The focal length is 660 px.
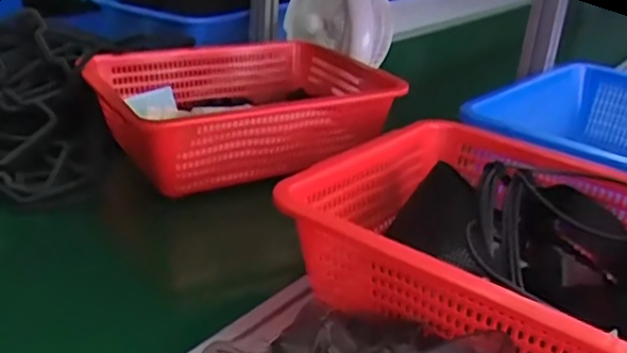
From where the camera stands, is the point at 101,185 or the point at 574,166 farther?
the point at 101,185

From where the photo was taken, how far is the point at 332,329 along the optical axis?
1.633 ft

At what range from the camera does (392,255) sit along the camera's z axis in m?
0.490

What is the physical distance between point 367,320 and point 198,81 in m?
0.585

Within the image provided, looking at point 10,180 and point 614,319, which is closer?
point 614,319

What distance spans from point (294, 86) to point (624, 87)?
488 mm

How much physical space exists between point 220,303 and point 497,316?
0.424 m

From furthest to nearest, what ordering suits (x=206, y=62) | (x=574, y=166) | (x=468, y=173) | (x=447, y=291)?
(x=206, y=62)
(x=468, y=173)
(x=574, y=166)
(x=447, y=291)

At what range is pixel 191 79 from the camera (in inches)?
40.06

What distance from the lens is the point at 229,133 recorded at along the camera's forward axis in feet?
2.543

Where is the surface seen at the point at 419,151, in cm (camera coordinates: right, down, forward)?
(11.2, -2.6, 69.6)

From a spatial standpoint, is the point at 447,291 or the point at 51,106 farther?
the point at 51,106

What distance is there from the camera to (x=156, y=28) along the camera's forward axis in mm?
1271

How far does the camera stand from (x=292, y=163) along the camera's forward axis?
2.757 feet

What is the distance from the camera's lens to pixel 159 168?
2.529ft

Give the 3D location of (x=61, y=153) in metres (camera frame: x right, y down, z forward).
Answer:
(-0.324, -0.029, 0.846)

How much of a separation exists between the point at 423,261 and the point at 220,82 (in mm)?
628

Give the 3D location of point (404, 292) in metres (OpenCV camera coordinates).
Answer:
(0.072, 0.092, 0.522)

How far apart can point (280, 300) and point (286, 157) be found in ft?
0.763

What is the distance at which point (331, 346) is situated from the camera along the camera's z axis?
1.623 ft

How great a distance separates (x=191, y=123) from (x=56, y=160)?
221mm

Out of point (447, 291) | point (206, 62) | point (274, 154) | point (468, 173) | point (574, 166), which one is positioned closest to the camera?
point (447, 291)

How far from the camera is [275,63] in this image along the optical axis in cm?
106.1
